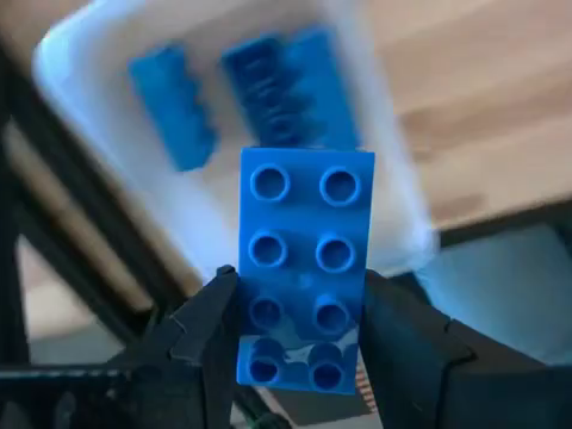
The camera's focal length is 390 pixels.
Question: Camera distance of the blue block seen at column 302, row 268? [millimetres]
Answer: 92 mm

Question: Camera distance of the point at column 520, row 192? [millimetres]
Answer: 274 mm

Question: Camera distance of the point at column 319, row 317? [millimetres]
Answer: 94 mm

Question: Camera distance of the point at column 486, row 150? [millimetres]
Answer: 255 mm

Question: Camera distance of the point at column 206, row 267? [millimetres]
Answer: 233 mm

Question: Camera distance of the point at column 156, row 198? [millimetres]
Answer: 207 mm

